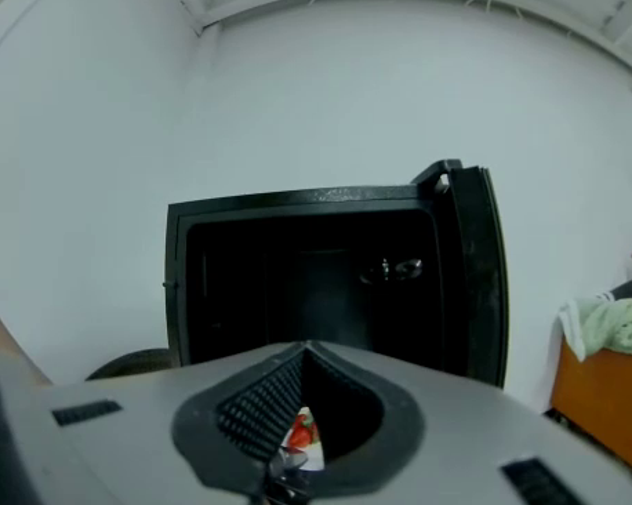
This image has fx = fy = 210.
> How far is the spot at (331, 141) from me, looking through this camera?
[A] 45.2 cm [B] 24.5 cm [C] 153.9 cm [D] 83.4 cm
D
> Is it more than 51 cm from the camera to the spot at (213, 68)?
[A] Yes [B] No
A
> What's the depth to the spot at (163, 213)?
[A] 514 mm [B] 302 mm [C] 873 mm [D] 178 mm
C
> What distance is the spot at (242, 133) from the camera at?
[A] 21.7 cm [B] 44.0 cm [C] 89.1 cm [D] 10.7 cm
C
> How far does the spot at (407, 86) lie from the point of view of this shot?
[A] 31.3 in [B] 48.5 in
A
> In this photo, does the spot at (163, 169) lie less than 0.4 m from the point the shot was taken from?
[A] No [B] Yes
A
